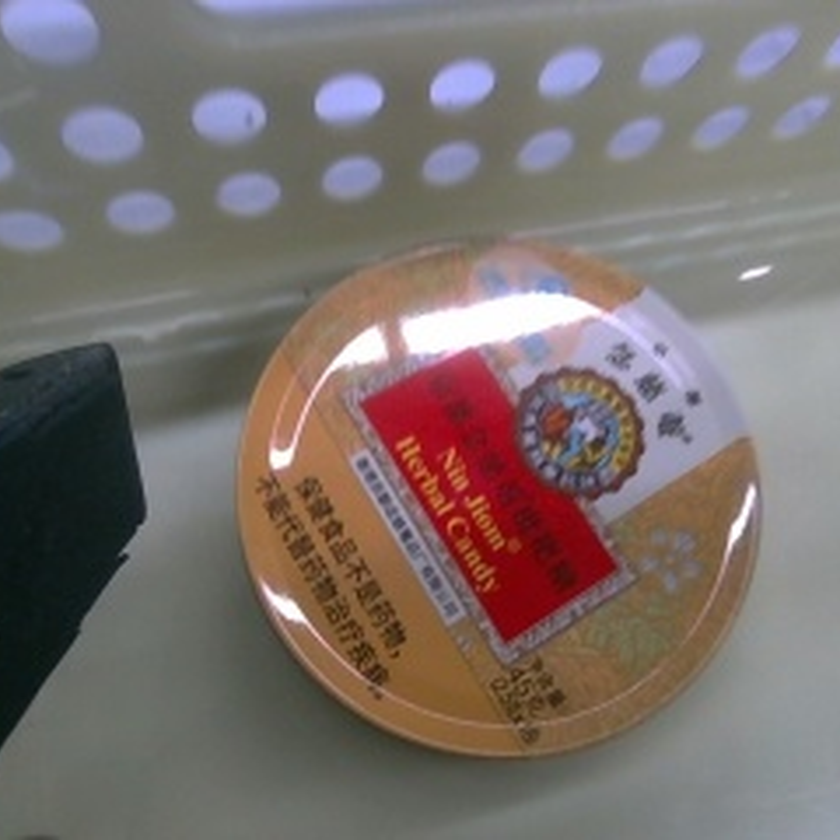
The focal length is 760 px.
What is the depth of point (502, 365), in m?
0.102
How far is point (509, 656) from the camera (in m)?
0.093
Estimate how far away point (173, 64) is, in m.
0.084
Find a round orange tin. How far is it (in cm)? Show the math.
Location: (498, 481)
Edge pixels: (239, 498), (757, 498)
Size in pixels = 757 - 239 = 518 px
Real size ~ 6.8 cm
Depth = focal length * real size / size in pixels = 760 * 6.8 / 518 = 10.0 cm
